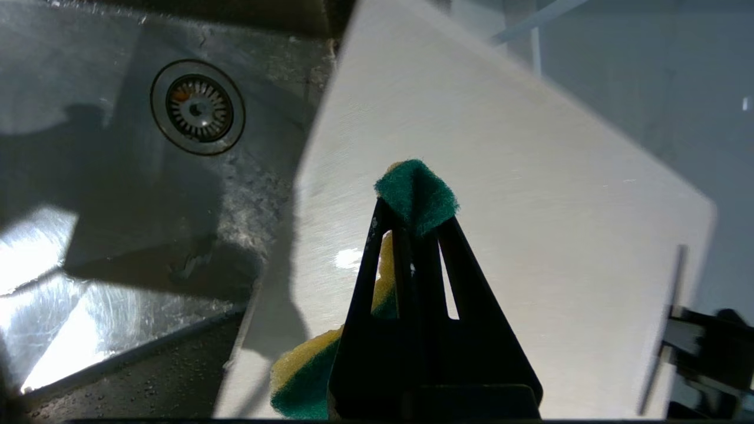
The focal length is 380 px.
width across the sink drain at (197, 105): 4.5 in
